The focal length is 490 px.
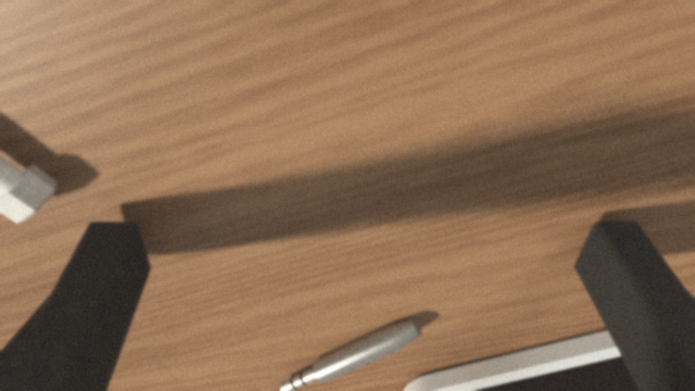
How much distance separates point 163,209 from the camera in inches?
4.15

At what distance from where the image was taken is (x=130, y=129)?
3.68 inches

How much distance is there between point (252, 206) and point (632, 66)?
0.254 feet

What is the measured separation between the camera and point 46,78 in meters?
0.087

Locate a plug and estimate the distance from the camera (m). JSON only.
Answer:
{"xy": [356, 354], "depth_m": 0.130}

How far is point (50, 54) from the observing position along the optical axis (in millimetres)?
84

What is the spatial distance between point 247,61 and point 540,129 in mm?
56

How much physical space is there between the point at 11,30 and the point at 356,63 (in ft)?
0.189

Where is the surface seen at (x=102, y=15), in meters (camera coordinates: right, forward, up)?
(-0.040, 0.080, 0.029)

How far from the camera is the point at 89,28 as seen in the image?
0.268ft

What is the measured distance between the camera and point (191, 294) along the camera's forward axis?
12.2 cm

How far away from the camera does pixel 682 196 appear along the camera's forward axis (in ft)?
0.347

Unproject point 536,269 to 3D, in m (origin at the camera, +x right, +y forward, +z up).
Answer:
(0.046, 0.119, -0.018)

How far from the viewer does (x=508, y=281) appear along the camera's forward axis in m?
0.121
